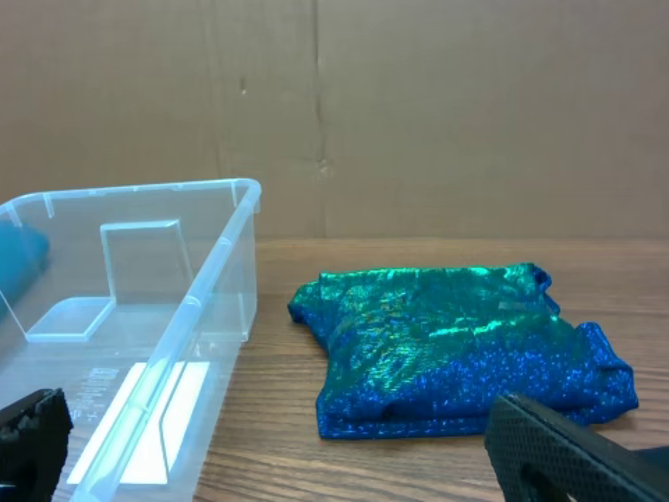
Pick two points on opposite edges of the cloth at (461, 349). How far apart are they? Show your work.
Physical size ≈ 20.2 cm
Opposite edges: (327, 356), (608, 343)
Size in pixels = √((608 − 327)² + (356 − 343)²) = 281 px
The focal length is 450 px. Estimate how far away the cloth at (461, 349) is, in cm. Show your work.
Distance = focal length × physical size ÷ size in pixels = 450 × 20.2 ÷ 281 = 32.3 cm
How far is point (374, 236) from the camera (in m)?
0.633
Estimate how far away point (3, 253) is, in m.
0.460
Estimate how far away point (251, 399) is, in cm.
36.6
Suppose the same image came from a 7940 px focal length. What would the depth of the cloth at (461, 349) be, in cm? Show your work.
Distance = focal length × physical size ÷ size in pixels = 7940 × 20.2 ÷ 281 = 570.8 cm
